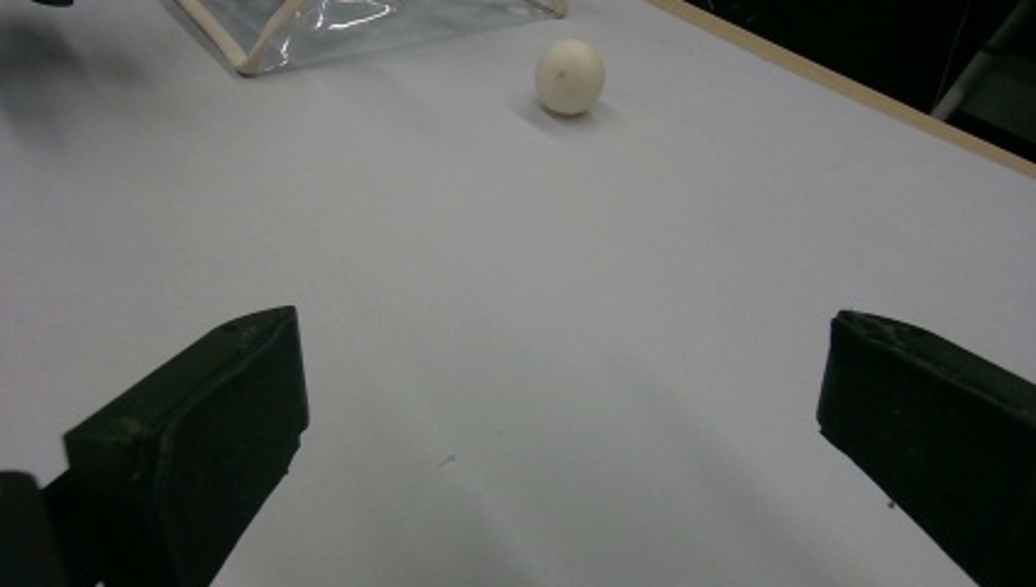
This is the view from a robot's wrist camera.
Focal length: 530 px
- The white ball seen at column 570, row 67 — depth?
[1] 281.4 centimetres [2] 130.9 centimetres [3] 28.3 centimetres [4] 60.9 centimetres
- 3
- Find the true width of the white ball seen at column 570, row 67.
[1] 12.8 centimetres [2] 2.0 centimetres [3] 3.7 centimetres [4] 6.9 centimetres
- 3
